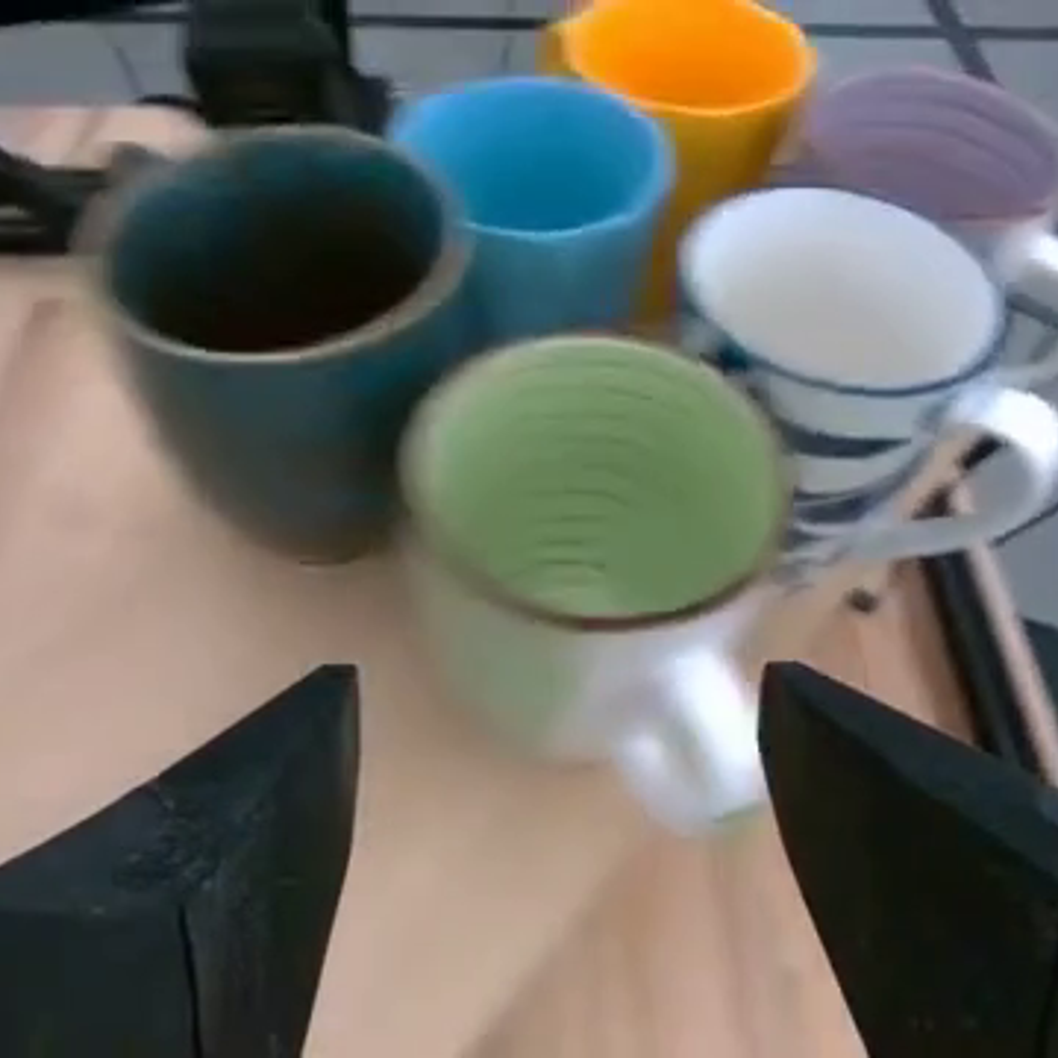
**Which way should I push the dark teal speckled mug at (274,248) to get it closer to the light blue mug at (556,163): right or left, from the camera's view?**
right

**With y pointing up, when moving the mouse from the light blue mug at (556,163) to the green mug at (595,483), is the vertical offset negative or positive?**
negative

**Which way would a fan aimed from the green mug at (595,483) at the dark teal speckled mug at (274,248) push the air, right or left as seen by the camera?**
left

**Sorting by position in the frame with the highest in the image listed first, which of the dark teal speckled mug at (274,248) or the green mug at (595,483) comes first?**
the dark teal speckled mug

